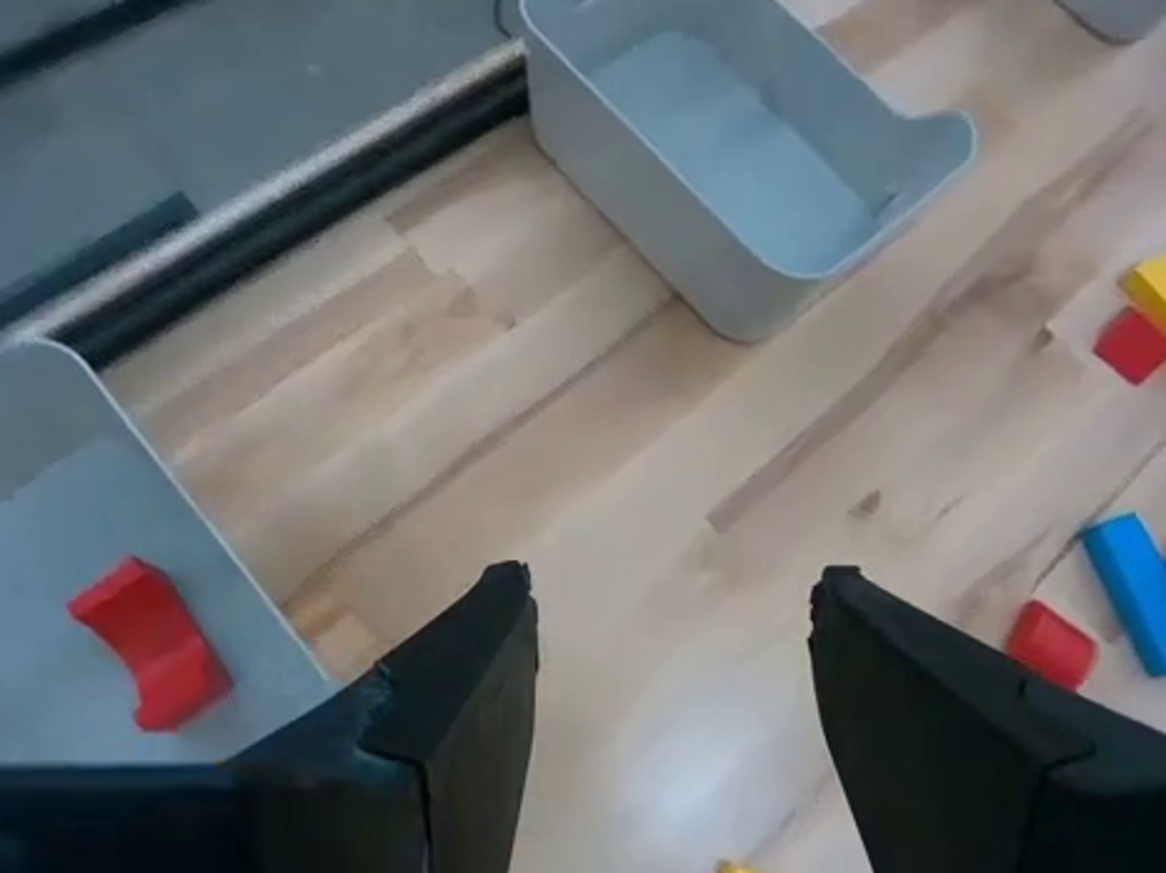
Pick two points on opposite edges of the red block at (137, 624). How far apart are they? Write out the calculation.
Actual span ≈ 6.4 cm
Opposite edges: (107, 574), (192, 716)
Apparent span = √((192 - 107)² + (716 - 574)²) = 165 px
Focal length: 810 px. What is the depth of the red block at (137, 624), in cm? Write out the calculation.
Depth = focal length · actual span / apparent span = 810 · 6.4 / 165 = 31.4 cm
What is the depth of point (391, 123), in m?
0.411
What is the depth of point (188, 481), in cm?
35.8
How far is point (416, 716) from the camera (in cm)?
6.6
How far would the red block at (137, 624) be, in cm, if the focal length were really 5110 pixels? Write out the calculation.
Depth = focal length · actual span / apparent span = 5110 · 6.4 / 165 = 198.2 cm
